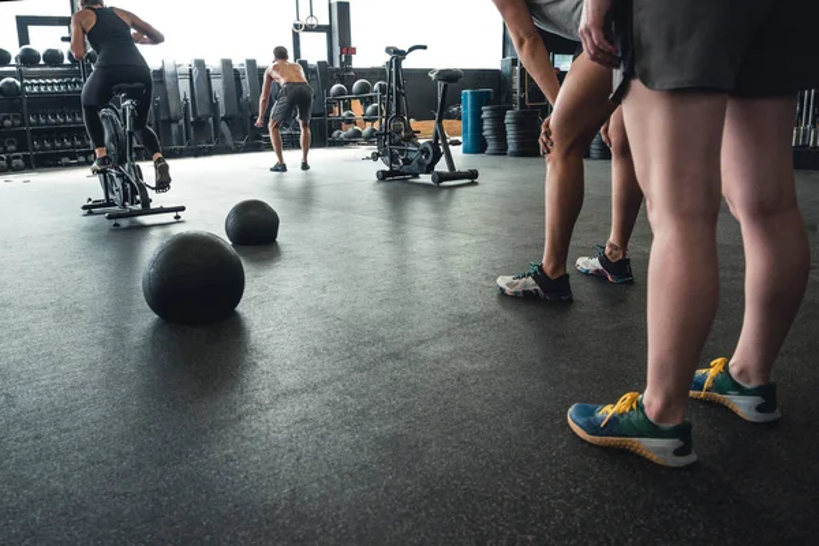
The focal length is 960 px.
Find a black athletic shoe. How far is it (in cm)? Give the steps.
Position in the image: (537, 285)
Endpoints: (497, 281), (571, 288)
Span in pixels = √((571 - 497)² + (288 - 281)²) = 74 px
True span ≈ 24.7 cm
Distance from the camera = focal length · true span / span in pixels = 960 · 24.7 / 74 = 320.4 cm
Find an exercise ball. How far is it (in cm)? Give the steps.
Position in the image: (194, 279)
Endpoints: (142, 285), (243, 272)
Span in pixels = √((243 - 142)² + (285 - 272)²) = 102 px
True span ≈ 32.4 cm
Distance from the camera = focal length · true span / span in pixels = 960 · 32.4 / 102 = 304.9 cm
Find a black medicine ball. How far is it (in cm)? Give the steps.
Position in the image: (251, 224)
Endpoints: (225, 224), (277, 223)
Span in pixels = √((277 - 225)² + (224 - 223)²) = 52 px
True span ≈ 23.4 cm
Distance from the camera = focal length · true span / span in pixels = 960 · 23.4 / 52 = 432.0 cm
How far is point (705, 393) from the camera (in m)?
2.381
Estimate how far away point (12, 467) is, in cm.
220.1
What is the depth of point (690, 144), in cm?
199.3
